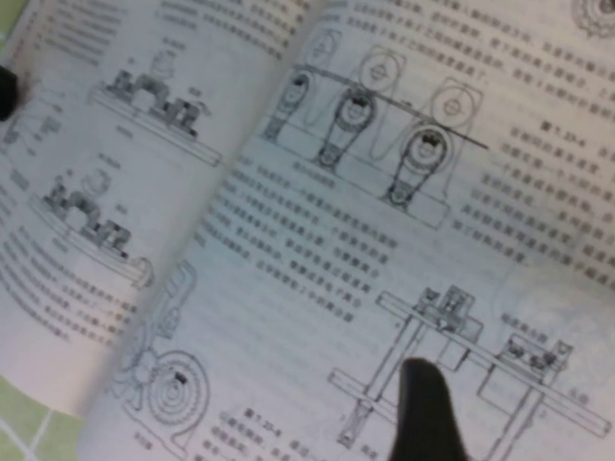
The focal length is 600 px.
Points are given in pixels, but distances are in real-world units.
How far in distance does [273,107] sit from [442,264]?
0.085 m

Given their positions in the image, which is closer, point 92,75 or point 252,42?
point 252,42

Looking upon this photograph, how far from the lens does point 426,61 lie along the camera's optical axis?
0.191 meters

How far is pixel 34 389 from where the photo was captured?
23.5 cm

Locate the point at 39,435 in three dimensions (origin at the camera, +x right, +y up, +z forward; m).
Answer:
(-0.118, -0.090, 0.266)

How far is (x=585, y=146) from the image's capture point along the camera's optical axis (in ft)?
0.574

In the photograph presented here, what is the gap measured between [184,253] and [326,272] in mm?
62

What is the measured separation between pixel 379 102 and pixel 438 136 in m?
0.022

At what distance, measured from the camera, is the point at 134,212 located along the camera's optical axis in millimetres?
230

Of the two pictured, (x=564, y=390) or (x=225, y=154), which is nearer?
(x=564, y=390)

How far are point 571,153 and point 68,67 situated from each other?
0.712 feet

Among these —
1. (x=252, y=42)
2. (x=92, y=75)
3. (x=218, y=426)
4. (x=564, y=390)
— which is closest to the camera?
(x=564, y=390)

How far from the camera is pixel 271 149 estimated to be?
0.210m

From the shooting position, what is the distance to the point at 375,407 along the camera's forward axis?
180mm

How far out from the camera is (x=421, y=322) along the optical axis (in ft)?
0.591

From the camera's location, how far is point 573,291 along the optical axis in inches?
6.65

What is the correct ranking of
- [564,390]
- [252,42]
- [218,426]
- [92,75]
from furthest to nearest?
[92,75]
[252,42]
[218,426]
[564,390]

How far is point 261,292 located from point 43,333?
9.8 cm

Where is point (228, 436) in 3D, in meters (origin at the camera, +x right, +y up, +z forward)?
(-0.025, -0.066, 0.193)

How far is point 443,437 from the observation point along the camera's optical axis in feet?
0.286

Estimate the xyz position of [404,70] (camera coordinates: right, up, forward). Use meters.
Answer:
(0.031, 0.051, 0.193)

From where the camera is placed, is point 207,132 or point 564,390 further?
point 207,132

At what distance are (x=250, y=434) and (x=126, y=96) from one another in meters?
0.139
